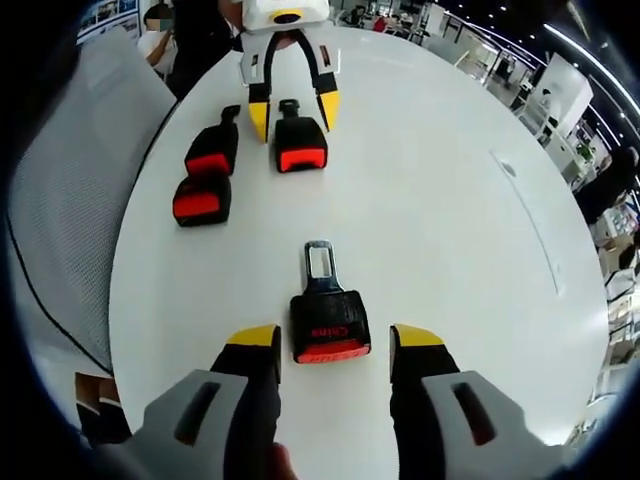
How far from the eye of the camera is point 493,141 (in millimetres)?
342

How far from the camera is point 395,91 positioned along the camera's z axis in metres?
0.34

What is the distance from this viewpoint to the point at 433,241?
0.20m

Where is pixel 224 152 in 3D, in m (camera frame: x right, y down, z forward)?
(-0.096, -0.082, 0.171)

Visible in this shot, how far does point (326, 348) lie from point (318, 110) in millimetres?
293

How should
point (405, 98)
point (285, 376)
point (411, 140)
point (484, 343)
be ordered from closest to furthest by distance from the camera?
point (285, 376)
point (484, 343)
point (411, 140)
point (405, 98)

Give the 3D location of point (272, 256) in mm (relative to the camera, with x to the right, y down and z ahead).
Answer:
(-45, 14, 172)

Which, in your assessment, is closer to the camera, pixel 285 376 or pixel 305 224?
pixel 285 376

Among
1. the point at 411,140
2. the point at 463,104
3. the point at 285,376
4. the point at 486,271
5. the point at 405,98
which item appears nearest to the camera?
the point at 285,376

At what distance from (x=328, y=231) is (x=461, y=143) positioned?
0.33 m

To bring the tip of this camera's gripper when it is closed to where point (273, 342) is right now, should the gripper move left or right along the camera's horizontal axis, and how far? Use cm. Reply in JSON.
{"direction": "left", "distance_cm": 2.9}

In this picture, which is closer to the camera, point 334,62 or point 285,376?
point 285,376

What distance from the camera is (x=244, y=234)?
17.7cm

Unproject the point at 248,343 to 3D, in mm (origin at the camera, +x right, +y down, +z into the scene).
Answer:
(-36, 48, 84)

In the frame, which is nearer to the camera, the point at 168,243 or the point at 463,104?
the point at 168,243

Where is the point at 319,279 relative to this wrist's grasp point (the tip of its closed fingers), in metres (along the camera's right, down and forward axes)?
(-0.009, -0.032, 0.029)

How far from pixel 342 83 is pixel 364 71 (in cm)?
11.5

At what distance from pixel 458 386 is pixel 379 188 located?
8.10 inches

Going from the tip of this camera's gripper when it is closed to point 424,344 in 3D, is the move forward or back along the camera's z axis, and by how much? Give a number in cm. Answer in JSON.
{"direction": "back", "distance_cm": 4.6}

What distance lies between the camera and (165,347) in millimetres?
120

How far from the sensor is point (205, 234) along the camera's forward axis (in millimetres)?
171

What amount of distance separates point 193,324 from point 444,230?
10.40 inches

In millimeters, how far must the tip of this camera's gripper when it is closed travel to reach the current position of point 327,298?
25

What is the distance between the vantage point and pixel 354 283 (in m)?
0.17

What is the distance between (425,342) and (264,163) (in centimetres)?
22.1

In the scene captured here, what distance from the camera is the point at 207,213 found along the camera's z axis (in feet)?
0.51

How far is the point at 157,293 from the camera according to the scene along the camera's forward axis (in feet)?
0.45
